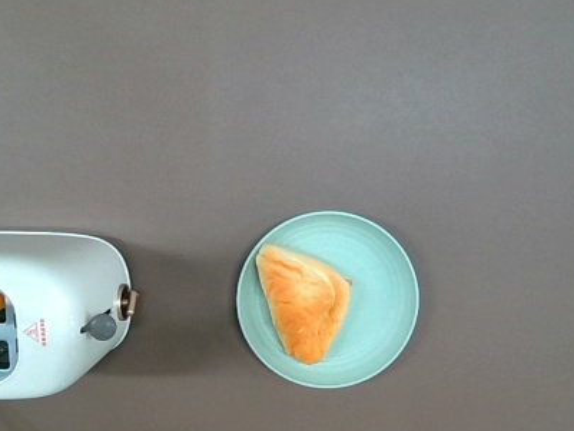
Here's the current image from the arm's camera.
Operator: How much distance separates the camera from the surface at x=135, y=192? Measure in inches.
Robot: 24.1 inches
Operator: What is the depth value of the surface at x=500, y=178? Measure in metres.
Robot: 0.600 metres
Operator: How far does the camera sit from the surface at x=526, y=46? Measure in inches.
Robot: 23.2 inches
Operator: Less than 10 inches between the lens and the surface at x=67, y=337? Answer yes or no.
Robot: no
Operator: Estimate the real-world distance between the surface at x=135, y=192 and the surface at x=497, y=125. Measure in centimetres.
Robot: 39.9 centimetres
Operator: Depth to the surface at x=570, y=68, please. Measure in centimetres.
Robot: 59.0 centimetres
